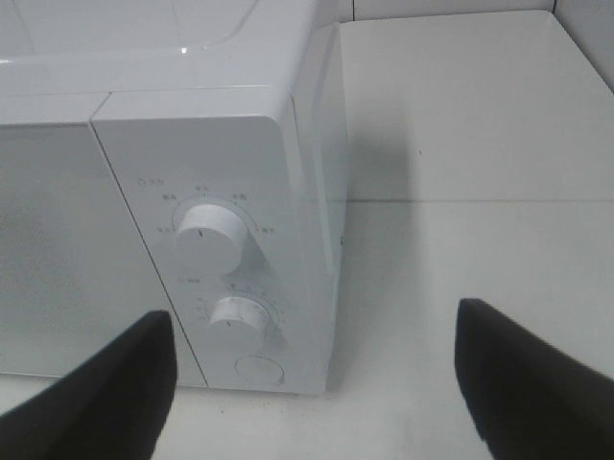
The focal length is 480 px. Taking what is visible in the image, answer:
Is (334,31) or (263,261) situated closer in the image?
(263,261)

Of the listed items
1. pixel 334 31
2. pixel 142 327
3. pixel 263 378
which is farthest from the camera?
pixel 334 31

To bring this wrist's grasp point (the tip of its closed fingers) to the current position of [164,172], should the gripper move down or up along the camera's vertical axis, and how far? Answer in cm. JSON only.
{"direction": "up", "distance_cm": 5.1}

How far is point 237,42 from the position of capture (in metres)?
0.281

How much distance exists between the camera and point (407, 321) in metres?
0.420

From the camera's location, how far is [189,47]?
11.02 inches

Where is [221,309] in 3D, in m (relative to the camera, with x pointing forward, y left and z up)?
(0.290, 0.052, -0.059)

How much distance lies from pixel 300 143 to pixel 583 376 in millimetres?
194

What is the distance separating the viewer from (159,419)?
0.108m

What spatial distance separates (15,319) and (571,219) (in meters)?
0.510

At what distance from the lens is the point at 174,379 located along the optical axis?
11.6cm

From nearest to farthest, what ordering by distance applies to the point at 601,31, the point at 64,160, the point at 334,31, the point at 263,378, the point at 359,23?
the point at 64,160
the point at 263,378
the point at 334,31
the point at 601,31
the point at 359,23

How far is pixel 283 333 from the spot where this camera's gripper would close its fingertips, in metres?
0.198

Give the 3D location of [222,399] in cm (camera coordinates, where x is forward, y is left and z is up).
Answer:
(37.8, 6.7, -14.7)

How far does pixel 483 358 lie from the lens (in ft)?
0.342

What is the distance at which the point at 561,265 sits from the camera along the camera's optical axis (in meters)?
0.456

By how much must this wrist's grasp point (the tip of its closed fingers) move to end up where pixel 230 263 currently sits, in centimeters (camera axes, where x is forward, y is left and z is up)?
(13.2, 4.0, 0.5)

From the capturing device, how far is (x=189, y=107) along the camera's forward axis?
0.224 m

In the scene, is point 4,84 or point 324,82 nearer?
point 4,84

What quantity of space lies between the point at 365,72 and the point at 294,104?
605mm

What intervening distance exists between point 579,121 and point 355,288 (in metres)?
0.415

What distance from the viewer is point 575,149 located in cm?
59.4

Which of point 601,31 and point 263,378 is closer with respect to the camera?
point 263,378

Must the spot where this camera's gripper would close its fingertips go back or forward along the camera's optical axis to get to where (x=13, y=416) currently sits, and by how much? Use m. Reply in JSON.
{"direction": "back", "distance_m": 0.046}

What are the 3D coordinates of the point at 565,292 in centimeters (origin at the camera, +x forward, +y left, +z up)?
(43.2, -23.0, -7.2)

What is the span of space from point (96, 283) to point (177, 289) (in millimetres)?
53

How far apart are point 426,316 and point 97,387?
37.3 centimetres
